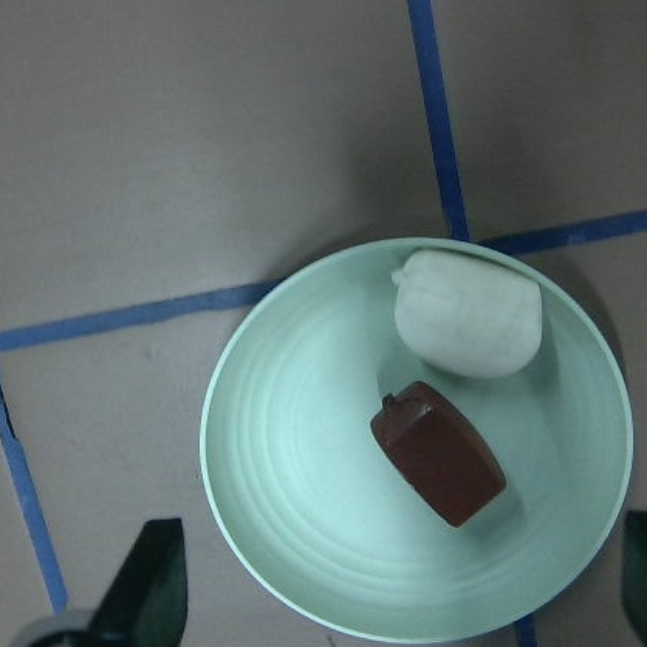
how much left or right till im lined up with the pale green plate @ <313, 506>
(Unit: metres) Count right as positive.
-0.029
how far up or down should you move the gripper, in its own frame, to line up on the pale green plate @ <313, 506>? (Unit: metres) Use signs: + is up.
-0.079
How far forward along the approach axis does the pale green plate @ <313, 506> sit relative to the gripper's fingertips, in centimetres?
19.2
